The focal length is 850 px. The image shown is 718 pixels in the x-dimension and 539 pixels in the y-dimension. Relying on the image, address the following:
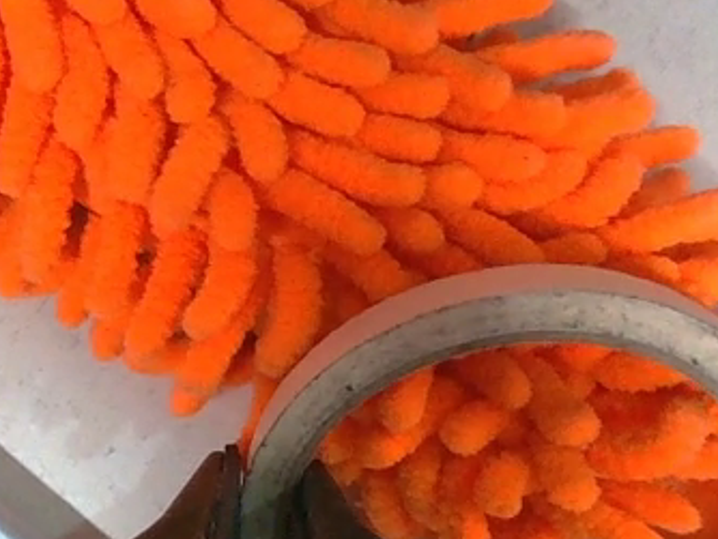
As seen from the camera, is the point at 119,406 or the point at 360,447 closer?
the point at 360,447

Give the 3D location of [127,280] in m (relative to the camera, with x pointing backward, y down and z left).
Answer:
(-0.130, 0.002, 0.036)

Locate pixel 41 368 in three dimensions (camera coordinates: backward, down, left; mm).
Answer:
(-155, 18, 60)

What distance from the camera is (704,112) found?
0.19 metres

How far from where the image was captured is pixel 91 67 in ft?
0.41

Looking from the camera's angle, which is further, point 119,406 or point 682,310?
point 119,406

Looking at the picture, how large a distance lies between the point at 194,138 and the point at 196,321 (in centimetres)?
2.6

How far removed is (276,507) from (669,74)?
121 mm

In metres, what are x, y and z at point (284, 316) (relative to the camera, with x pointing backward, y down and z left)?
(-0.131, 0.007, 0.012)

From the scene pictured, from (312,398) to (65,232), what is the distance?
49mm

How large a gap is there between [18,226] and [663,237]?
10.1 cm

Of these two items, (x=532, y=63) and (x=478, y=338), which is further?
(x=532, y=63)

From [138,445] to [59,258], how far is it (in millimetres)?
44

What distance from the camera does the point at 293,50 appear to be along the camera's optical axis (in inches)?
5.18

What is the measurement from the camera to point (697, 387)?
0.14 m

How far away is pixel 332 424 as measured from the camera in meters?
0.12

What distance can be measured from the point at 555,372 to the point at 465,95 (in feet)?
0.15

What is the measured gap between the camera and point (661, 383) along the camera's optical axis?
135 mm

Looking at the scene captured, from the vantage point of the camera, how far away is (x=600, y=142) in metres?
0.14

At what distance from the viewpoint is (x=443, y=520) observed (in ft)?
0.44

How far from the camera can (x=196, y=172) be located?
0.12m
